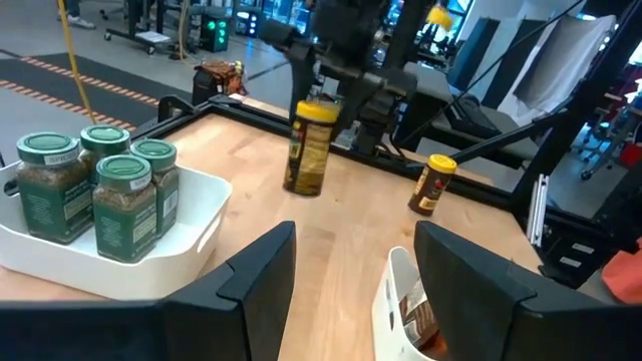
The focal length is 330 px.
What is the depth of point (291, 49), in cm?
35.2
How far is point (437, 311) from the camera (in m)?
0.088
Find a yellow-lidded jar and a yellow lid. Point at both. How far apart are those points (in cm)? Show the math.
Yellow-lidded jar: pixel (317, 114), depth ≈ 35.0 cm
Yellow lid: pixel (442, 163), depth ≈ 56.0 cm
Gap in the image plane ≈ 21.6 cm
Depth gap = 56.0 - 35.0 = 21.0 cm
Straight-line distance = sqrt(gap in the image plane^2 + depth gap^2) = sqrt(21.6^2 + 21.0^2) = 30.1 cm
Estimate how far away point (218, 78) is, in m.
2.558
